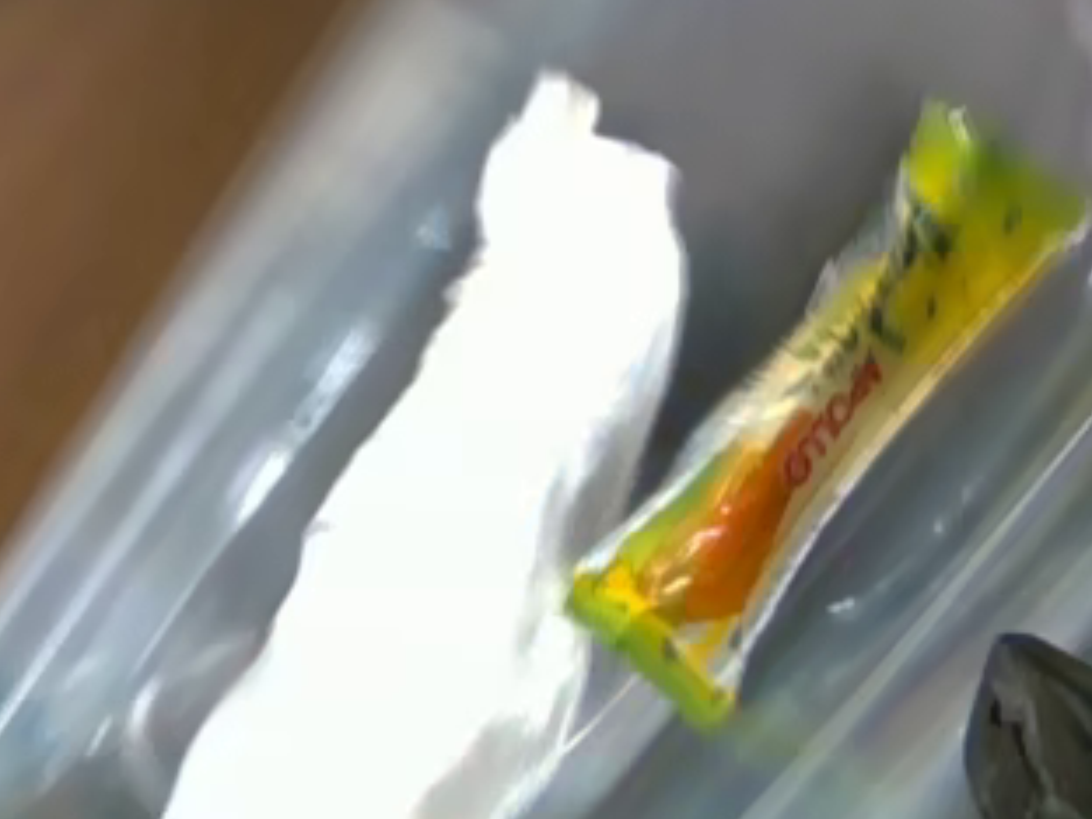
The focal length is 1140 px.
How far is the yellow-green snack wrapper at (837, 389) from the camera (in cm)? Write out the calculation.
Real size ≈ 13.6 cm
Edge pixels: (637, 665), (1010, 153)
Apparent size = √((1010 - 637)² + (665 - 153)²) = 633 px
Distance = focal length · real size / apparent size = 1140 · 13.6 / 633 = 24.5 cm
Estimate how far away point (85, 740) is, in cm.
29.7
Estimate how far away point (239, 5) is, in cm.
29.6
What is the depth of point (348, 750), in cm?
26.8
